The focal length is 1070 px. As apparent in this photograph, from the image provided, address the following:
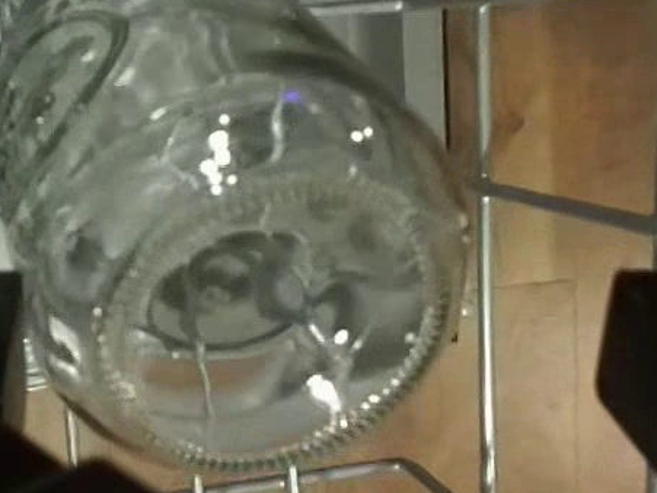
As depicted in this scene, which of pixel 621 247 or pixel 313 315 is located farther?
pixel 621 247

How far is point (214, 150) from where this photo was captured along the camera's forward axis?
0.163 metres

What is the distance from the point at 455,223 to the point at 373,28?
57.8 cm

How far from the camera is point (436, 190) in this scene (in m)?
0.180

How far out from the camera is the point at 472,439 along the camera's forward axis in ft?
3.513

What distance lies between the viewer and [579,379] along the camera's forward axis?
109.5cm

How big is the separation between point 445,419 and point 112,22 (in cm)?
89.9

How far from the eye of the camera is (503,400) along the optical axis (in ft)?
3.519

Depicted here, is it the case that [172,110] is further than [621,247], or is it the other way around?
[621,247]

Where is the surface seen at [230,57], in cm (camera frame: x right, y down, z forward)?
(-1.6, -3.1, 17.7)

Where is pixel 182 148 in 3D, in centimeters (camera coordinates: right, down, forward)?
(-2.3, -1.5, 16.4)

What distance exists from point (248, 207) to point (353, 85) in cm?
3.0

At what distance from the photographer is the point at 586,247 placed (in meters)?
1.071

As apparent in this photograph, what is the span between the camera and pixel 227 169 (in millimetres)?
162

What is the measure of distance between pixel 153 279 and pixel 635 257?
977 mm

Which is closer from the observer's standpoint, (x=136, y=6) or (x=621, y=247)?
(x=136, y=6)

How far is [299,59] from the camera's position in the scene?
0.588ft

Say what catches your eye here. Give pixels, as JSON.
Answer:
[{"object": "glass jar", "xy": [238, 228]}]
